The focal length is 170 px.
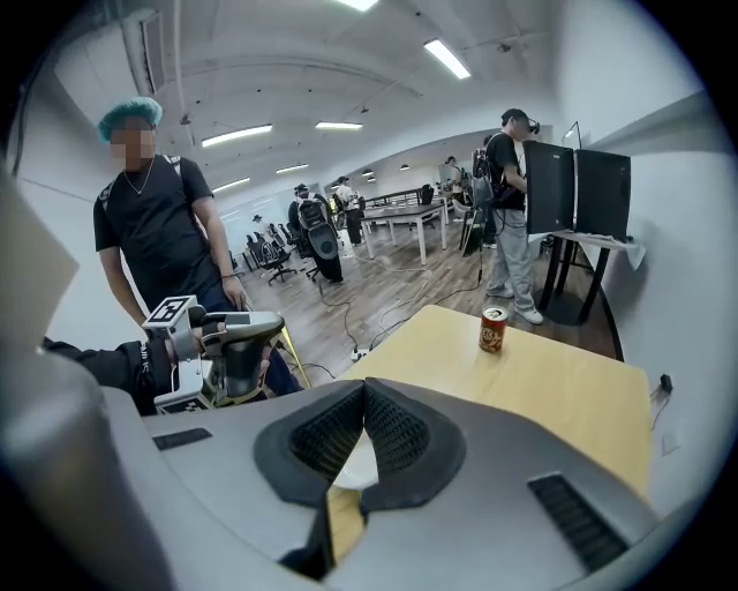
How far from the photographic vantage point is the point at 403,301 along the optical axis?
5.923 ft

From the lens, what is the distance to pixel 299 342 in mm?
1677

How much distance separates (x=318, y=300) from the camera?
91.34 inches

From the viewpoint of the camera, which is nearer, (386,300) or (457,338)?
(457,338)

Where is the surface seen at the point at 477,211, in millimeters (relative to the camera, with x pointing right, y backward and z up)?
(860, -1132, 612)

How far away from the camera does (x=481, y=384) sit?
27.0 centimetres

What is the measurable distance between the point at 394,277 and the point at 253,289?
128.23 inches

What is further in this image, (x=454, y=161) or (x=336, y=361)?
(x=454, y=161)

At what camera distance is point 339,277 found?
2.697m

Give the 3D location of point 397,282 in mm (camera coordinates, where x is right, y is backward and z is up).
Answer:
(406, -2200, 123)

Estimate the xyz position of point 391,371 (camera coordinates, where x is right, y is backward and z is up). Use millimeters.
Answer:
(58, -367, -177)

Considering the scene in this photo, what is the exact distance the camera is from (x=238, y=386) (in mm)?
199

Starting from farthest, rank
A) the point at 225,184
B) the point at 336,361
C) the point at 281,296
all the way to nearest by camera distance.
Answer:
the point at 225,184 > the point at 281,296 > the point at 336,361

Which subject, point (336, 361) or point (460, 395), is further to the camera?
point (336, 361)

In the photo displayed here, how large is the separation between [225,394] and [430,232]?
424.9 centimetres

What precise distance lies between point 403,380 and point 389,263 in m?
2.545

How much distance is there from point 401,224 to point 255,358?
5725mm

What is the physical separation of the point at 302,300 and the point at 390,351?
225.8 cm

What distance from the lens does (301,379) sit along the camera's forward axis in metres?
1.256

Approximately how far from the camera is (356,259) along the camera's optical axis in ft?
11.139

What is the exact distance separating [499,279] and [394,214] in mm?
1613

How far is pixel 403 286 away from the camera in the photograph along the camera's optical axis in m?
2.056

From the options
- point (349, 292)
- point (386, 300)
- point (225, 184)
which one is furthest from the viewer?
point (225, 184)
